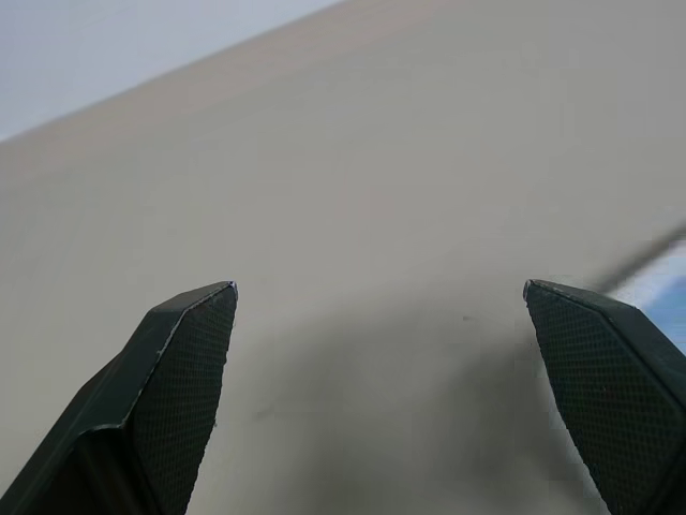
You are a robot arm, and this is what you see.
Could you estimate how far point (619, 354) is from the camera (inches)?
2.7 inches
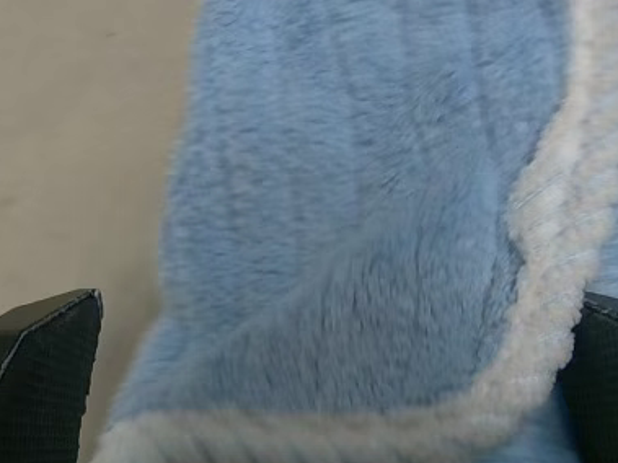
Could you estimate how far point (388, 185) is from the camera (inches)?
4.2 inches
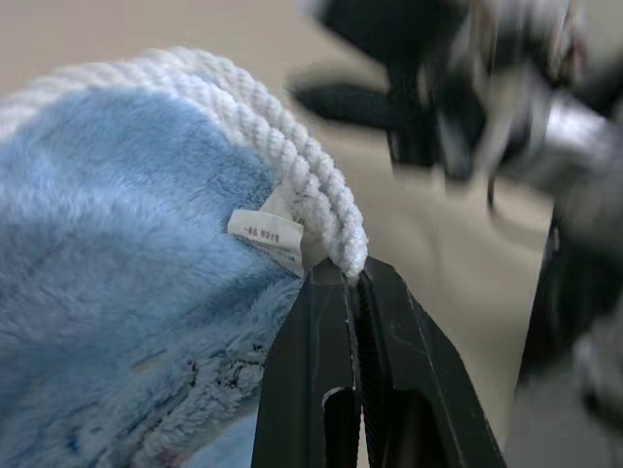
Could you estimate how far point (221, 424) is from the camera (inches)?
3.1 inches
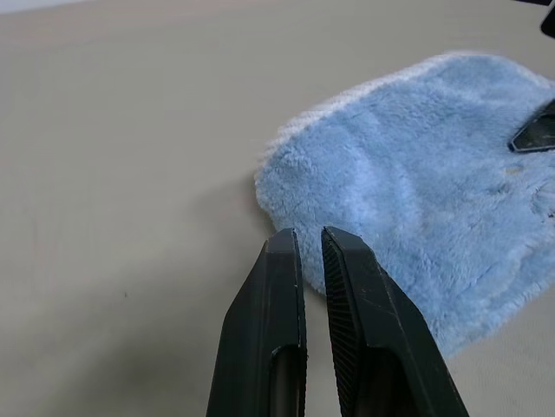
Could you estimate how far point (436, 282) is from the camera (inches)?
4.8 inches
